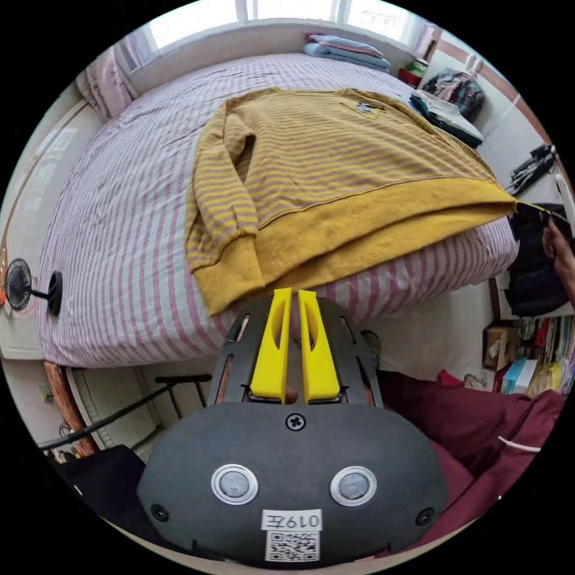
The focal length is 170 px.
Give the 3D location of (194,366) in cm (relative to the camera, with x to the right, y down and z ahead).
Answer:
(-45.8, 36.0, 68.8)

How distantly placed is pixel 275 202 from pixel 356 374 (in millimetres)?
231

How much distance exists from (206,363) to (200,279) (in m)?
0.679

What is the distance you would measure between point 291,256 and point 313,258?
27 mm

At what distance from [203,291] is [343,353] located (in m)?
0.176

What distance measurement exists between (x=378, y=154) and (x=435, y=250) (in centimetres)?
21.7

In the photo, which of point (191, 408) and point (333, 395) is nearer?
point (333, 395)

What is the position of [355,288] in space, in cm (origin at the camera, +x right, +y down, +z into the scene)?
(8.5, -0.4, 21.0)

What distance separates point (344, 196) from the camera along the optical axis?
0.222 meters

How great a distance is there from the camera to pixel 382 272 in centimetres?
20.8

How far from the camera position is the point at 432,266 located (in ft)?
0.689

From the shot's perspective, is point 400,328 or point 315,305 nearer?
point 315,305

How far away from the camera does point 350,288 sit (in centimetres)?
20.9

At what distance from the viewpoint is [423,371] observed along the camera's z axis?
69.7 centimetres

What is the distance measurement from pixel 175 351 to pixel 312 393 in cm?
26.1

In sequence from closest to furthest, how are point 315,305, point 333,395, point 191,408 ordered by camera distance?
point 333,395
point 315,305
point 191,408

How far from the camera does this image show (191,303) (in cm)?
21.5

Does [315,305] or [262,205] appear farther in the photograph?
[262,205]

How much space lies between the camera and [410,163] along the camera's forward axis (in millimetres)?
232

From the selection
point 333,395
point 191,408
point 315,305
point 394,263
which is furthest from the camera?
point 191,408

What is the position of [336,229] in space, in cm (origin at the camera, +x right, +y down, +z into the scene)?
(6.3, -8.3, 21.2)

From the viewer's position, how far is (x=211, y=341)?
22.7cm

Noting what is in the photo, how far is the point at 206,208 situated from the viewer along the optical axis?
0.174m
